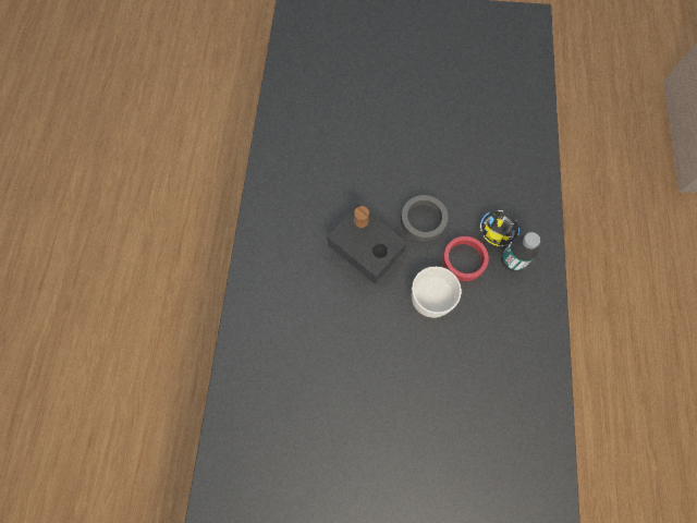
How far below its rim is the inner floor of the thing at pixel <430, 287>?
0.049 meters
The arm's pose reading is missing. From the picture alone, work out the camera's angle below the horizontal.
71 degrees
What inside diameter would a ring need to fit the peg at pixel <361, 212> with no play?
0.030 meters
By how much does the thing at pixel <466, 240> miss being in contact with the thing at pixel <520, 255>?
0.034 meters
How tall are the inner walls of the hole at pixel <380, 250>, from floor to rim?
0.022 meters
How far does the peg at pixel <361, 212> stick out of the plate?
0.041 meters
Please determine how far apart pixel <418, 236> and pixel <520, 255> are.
0.212 meters
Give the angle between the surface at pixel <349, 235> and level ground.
0 degrees
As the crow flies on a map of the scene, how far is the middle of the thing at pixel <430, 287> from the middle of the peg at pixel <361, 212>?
0.213 meters
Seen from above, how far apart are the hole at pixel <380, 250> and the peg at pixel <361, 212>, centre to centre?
0.077 meters
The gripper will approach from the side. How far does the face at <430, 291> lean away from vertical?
90 degrees
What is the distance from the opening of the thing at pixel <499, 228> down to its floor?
0.027 meters
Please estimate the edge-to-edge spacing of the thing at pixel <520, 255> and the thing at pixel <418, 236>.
0.135 meters
